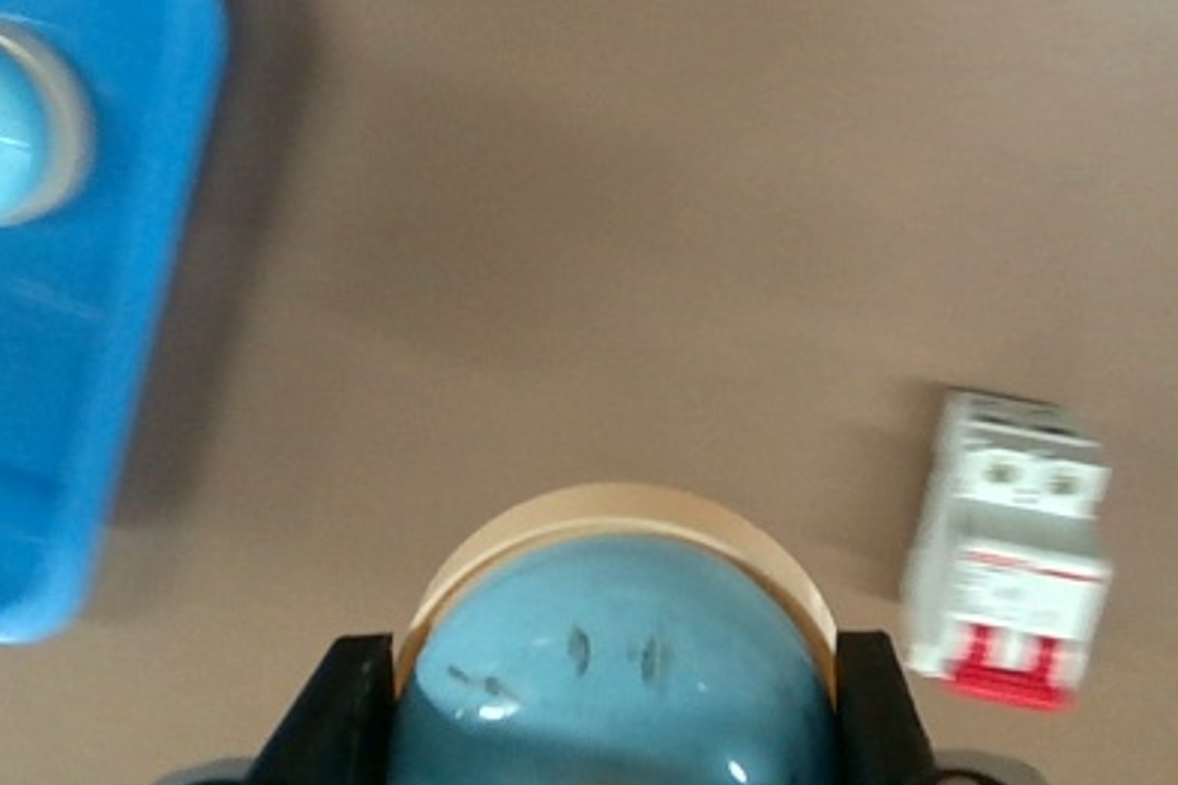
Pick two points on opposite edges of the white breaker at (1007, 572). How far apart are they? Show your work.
Actual size: about 8.6 cm
Opposite edges: (980, 695), (1046, 406)
Apparent size = sqrt((1046 - 980)^2 + (695 - 406)^2) = 296 px
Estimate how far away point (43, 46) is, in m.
0.354
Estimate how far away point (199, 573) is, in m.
0.414
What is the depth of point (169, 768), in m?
0.443
